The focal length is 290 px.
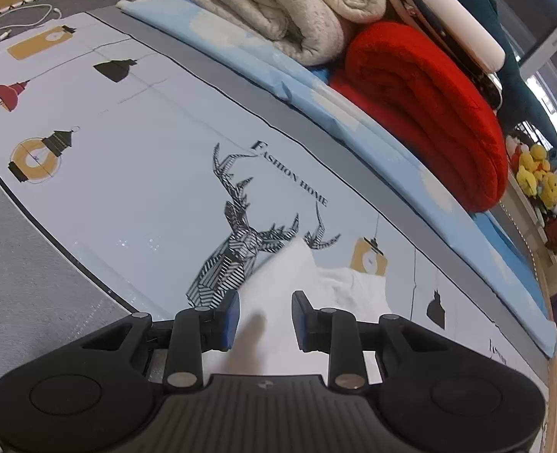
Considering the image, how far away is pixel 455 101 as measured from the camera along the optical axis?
1.637ft

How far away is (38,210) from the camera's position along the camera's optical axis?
190 millimetres

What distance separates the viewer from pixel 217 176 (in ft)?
1.03

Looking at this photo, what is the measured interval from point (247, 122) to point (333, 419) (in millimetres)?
397

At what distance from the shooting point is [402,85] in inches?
21.49

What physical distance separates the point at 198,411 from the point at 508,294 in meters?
0.87

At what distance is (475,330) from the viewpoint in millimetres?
449

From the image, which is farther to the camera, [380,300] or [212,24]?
[212,24]

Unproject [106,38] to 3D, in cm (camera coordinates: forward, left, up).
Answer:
(33.8, 28.6, 31.8)

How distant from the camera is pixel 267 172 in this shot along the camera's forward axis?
358mm

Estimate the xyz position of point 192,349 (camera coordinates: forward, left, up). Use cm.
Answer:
(7.3, 2.4, -3.5)

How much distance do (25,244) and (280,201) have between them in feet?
0.92

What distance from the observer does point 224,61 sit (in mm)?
450

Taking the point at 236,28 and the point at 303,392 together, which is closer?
the point at 303,392

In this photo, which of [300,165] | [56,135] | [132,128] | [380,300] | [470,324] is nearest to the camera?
[56,135]

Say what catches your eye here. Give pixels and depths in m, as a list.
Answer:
- beige blanket (275,5): 0.505 m
- printed sheet (129,171): 0.260 m
- rolled red blanket (428,117): 0.567 m

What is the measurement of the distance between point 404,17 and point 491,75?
0.27 m

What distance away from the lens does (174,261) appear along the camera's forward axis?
242 mm
